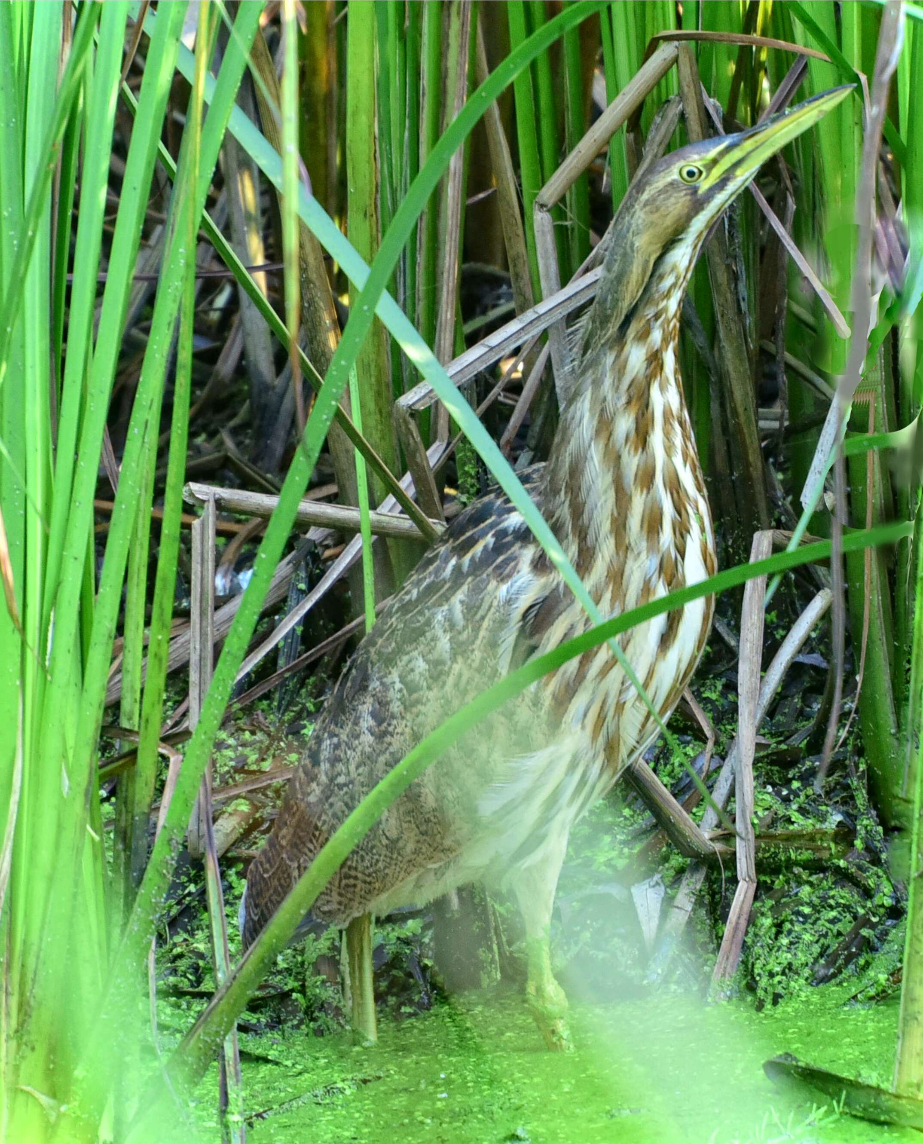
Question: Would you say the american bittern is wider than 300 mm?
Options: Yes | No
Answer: No

